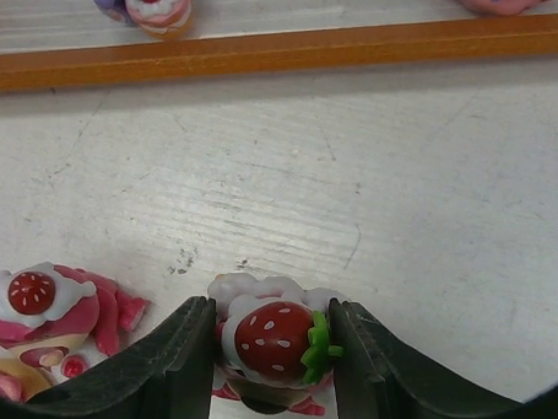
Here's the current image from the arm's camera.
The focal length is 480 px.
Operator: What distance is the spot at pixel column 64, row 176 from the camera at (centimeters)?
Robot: about 21.3 cm
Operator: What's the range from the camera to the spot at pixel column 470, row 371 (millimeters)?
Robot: about 186 mm
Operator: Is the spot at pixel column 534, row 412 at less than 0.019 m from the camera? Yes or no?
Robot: no
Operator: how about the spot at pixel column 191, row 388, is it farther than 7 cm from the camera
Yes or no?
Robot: yes
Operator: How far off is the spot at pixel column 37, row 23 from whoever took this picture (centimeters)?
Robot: about 22.6 cm
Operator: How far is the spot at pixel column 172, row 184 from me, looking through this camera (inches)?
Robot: about 8.2 in
